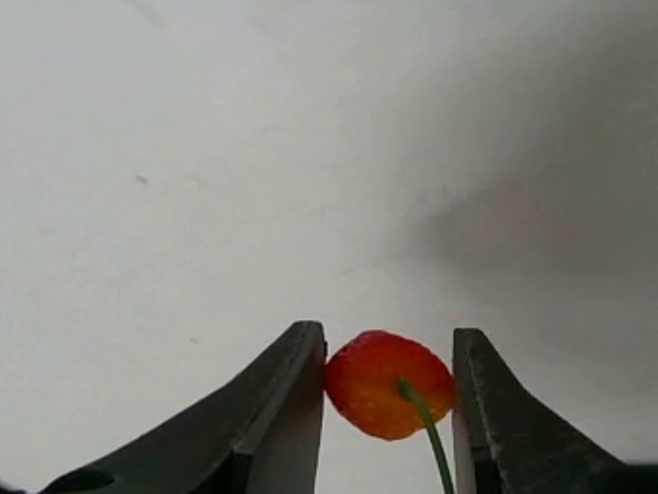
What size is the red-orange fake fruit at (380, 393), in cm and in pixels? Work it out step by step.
True span: about 2.0 cm
Opposite edges: (351, 423), (425, 349)
Span in the image = sqrt((425 - 351)^2 + (423 - 349)^2) = 105 px
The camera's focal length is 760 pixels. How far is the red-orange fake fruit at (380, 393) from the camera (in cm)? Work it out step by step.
Distance = focal length * true span / span in the image = 760 * 2.0 / 105 = 14.5 cm
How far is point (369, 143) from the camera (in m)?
0.170
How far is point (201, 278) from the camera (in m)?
0.218
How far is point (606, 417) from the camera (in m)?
0.204
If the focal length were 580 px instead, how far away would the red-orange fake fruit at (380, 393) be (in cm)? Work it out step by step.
Distance = focal length * true span / span in the image = 580 * 2.0 / 105 = 11.0 cm
